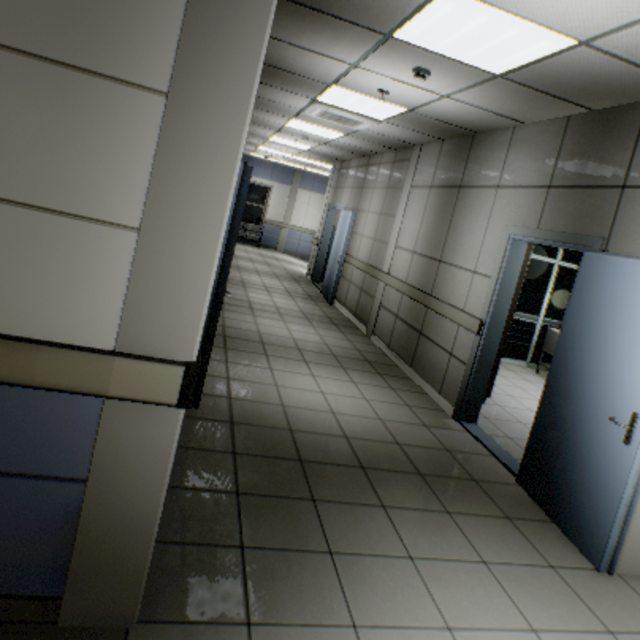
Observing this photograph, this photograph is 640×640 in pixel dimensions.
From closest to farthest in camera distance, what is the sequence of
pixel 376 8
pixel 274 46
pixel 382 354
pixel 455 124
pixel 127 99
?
pixel 127 99 < pixel 376 8 < pixel 274 46 < pixel 455 124 < pixel 382 354

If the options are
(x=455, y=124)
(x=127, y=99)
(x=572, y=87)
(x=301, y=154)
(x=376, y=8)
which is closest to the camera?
(x=127, y=99)

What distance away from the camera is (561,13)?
2.74m

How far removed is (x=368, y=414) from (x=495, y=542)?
1.91 metres

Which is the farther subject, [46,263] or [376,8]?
[376,8]

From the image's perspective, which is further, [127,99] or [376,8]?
[376,8]

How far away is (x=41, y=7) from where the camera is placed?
1626 millimetres

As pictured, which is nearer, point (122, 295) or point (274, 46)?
point (122, 295)

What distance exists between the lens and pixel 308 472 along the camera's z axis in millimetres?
3788

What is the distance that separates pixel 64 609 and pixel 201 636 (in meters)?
0.56

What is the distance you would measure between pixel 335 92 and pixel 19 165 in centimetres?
489

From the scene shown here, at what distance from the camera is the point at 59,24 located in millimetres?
1649

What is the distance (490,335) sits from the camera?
537cm

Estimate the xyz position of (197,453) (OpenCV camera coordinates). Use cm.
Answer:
(-85, 91, 368)

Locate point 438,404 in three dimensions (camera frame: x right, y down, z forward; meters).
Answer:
(1.39, 0.96, 6.02)

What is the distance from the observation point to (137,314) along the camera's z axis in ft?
6.30

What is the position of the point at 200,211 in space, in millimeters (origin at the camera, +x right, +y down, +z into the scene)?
(-443, -410, 1869)

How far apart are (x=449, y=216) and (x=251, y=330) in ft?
10.4

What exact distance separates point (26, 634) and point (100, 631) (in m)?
0.26

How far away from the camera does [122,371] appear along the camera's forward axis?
1.94m

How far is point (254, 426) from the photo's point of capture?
4.30 metres

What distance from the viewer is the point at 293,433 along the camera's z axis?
14.3ft

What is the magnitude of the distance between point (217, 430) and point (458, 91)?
3.79 metres
